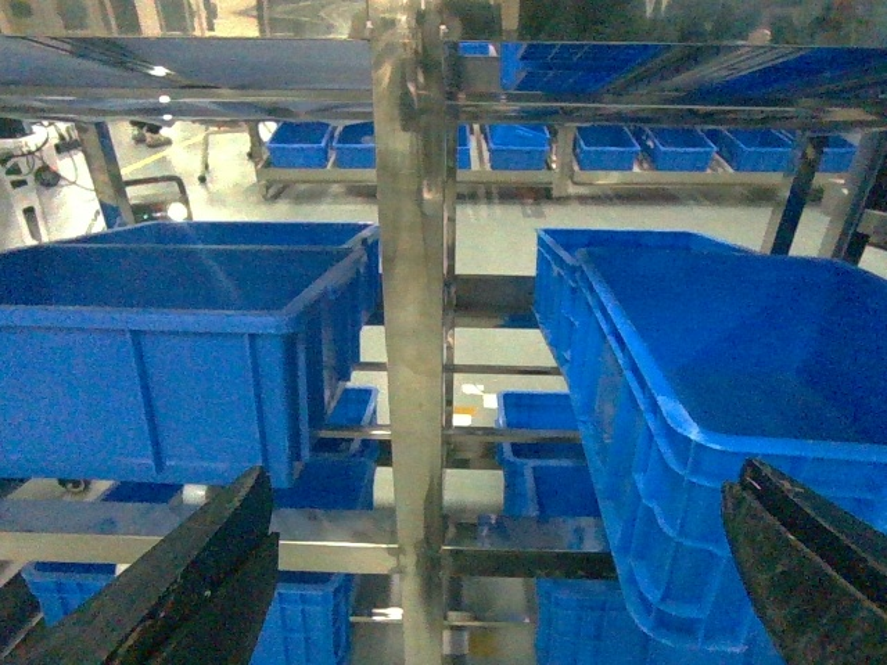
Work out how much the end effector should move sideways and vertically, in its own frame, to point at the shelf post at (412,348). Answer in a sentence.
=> The sideways and vertical offset from the gripper's axis to the shelf post at (412,348) is 36 mm left and 118 mm down.
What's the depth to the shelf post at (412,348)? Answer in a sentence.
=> Along the camera's viewing axis, the shelf post at (412,348) is 367 mm out.
